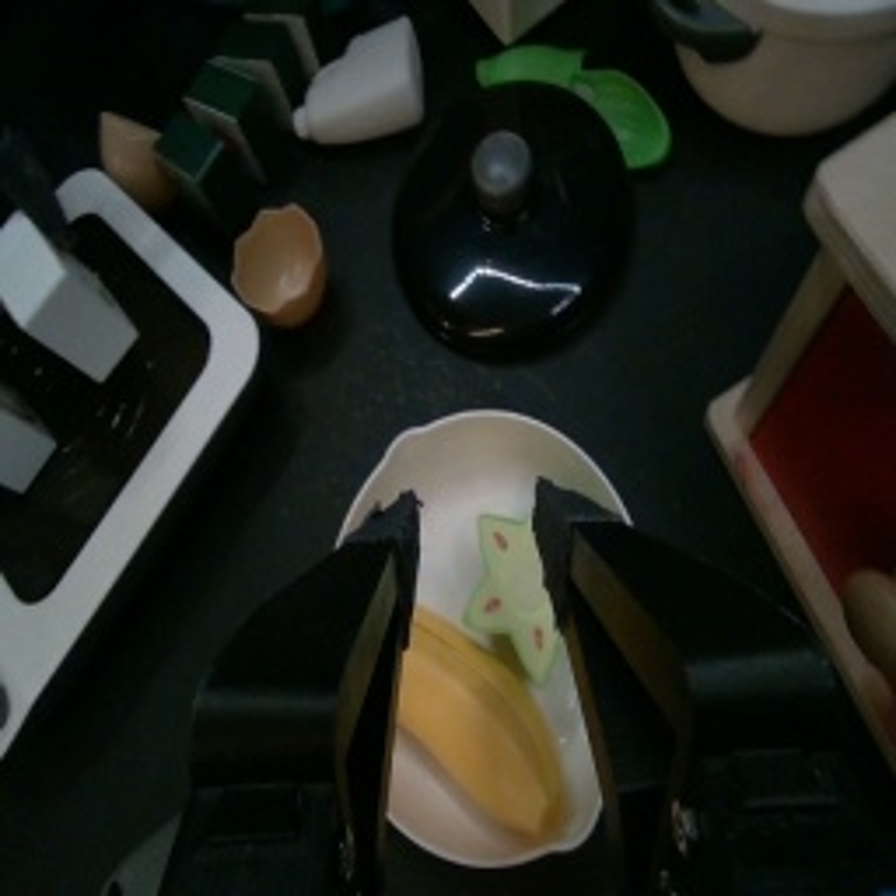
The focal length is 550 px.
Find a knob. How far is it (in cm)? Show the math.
Position in the image: (509, 211)
Endpoints: (470, 173), (530, 173)
Span in the image = 530 - 470 = 60 px
Physical span ≈ 2.5 cm
Depth = focal length * physical span / span in the image = 550 * 2.5 / 60 = 22.9 cm
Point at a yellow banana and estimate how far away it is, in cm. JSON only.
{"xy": [474, 719], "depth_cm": 18.3}
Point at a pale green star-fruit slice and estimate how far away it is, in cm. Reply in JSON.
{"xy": [519, 603], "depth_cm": 19.4}
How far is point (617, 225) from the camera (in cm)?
24.2
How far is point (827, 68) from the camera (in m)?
0.211
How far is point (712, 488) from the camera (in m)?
0.209
